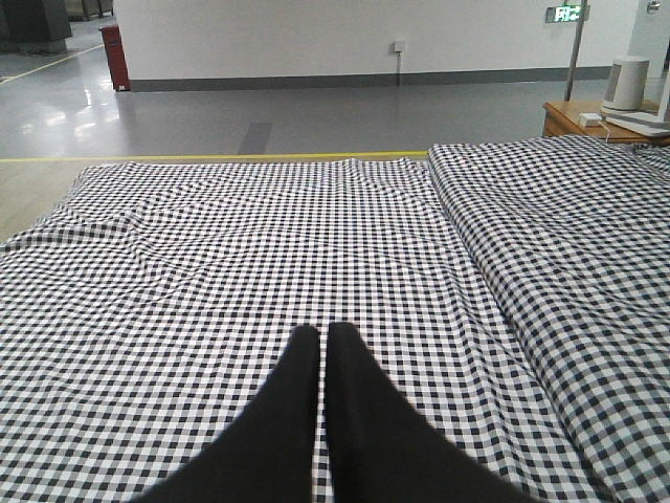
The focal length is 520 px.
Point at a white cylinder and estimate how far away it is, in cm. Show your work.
Pixel: (624, 93)
Edge pixels: (621, 110), (630, 56)
Size in the image = sqrt((630 - 621)^2 + (110 - 56)^2) = 55 px
Actual size: about 18.2 cm
Distance = focal length * actual size / size in the image = 520 * 18.2 / 55 = 172.1 cm
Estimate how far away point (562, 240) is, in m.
0.917
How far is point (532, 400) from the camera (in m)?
0.683
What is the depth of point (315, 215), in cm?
122.1
